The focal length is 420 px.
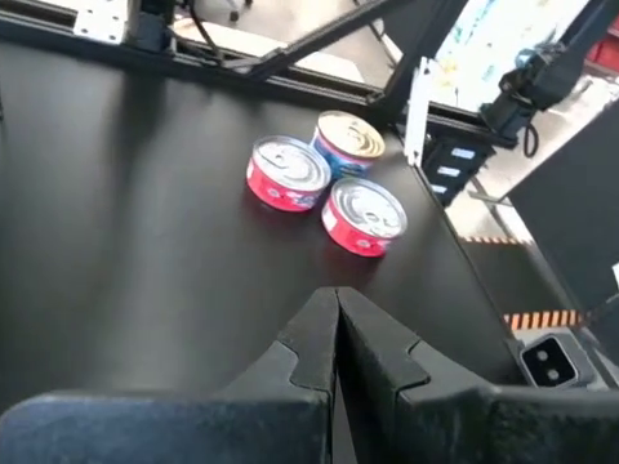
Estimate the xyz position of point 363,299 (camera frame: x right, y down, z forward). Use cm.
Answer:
(1.2, 1.6, 9.7)

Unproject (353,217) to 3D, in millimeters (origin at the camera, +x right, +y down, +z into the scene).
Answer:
(44, -15, 421)

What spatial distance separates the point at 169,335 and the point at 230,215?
0.14 m

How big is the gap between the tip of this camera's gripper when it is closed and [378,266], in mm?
325

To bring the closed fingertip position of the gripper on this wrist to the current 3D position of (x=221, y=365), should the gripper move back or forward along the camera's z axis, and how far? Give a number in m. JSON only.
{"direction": "forward", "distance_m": 0.189}

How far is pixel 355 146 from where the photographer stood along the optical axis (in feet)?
1.60

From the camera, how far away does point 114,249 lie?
328mm

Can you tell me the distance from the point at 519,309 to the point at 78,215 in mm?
1755

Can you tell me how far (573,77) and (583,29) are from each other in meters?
0.07

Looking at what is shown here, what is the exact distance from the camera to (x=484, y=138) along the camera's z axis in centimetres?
72.3

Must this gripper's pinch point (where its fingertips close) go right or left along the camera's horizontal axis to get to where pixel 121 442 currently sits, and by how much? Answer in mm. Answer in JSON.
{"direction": "left", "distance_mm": 23}

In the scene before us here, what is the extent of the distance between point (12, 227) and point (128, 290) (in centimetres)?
10.0

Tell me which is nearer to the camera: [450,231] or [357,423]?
[357,423]

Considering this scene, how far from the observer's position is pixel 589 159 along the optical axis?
6.507 ft

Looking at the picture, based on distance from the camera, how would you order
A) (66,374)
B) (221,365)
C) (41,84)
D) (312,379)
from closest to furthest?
(312,379) < (66,374) < (221,365) < (41,84)

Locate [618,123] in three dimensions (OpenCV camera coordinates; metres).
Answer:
(1.390, -0.490, 1.897)

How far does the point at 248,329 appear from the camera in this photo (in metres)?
0.33

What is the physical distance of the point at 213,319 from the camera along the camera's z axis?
32.0cm

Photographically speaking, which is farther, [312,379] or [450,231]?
[450,231]

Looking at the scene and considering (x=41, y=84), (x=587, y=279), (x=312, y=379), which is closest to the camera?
(x=312, y=379)

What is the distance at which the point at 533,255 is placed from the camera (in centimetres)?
202.7

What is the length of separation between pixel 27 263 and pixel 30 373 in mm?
84

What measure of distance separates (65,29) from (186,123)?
0.19 meters

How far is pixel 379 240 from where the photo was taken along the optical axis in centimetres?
41.7

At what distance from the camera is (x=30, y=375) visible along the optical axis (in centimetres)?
24.8

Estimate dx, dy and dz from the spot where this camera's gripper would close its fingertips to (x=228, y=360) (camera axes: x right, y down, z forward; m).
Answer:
(-0.067, 0.074, 0.193)

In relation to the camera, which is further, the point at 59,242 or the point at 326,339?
the point at 59,242
